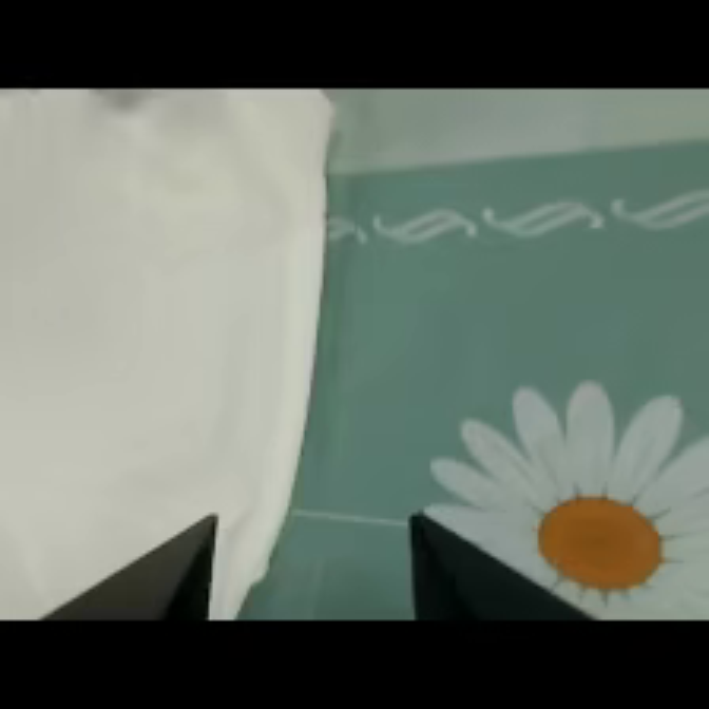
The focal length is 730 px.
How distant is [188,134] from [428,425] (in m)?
0.131

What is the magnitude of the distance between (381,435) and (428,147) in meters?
0.103

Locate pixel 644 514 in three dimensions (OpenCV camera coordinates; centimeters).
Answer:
(10.9, 3.9, 23.5)

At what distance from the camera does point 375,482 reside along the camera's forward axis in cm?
27.8

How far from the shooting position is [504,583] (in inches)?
5.83

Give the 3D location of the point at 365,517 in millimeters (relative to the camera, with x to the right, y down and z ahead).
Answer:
(23, 49, 288)

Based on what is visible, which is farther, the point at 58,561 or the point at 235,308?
the point at 58,561

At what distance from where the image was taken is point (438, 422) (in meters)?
0.256

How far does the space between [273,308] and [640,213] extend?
123mm

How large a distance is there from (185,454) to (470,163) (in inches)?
6.65

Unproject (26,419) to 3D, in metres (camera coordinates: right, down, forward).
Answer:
(-0.131, 0.012, 0.340)

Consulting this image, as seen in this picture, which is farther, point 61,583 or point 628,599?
point 61,583

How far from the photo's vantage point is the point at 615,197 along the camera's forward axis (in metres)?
0.204

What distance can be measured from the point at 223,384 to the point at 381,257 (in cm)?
8.5

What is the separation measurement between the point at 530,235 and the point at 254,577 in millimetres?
190

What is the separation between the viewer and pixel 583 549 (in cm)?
25.0

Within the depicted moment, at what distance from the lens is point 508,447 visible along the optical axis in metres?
0.248

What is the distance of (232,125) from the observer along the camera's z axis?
24.1 cm

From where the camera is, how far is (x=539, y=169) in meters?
0.209

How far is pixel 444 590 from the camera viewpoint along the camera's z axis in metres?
0.165

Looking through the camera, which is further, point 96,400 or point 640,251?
point 96,400
